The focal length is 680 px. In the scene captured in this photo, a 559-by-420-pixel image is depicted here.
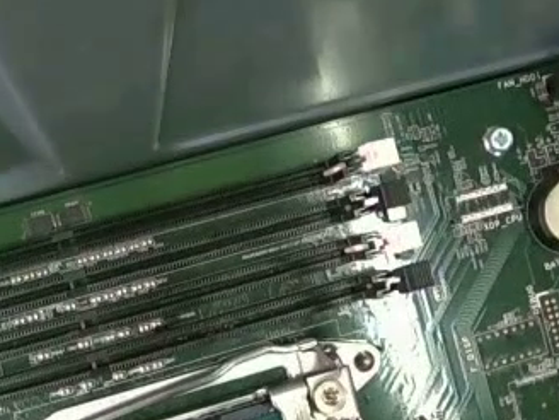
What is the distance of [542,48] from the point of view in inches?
7.02

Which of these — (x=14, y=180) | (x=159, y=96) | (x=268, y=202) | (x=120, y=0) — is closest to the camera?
(x=120, y=0)

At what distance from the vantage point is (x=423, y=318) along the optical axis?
7.21 inches

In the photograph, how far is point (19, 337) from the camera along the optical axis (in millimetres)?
159

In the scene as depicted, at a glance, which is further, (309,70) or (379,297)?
(379,297)

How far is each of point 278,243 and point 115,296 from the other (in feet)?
0.143

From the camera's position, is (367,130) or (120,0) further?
(367,130)

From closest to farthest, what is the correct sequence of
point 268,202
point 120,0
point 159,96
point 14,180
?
point 120,0
point 159,96
point 14,180
point 268,202

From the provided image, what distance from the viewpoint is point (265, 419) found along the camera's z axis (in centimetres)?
16.6

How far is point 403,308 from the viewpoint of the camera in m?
0.182

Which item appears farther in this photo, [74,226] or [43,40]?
[74,226]

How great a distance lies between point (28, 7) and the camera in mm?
73

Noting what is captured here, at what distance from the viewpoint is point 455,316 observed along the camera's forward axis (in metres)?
0.185

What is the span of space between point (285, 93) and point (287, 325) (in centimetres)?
6.1

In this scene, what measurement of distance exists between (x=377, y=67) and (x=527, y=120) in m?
0.068

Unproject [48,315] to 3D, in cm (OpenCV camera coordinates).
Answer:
(-5.7, 2.6, 16.1)

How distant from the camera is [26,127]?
0.378 ft

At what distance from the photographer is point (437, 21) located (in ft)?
0.409

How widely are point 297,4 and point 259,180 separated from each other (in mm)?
83

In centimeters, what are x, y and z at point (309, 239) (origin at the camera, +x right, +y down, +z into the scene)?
(0.7, 0.8, 17.6)

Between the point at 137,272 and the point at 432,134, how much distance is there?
0.284 feet

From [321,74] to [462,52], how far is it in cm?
3.8

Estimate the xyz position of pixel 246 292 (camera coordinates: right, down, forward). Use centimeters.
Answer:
(-0.9, 2.1, 17.2)
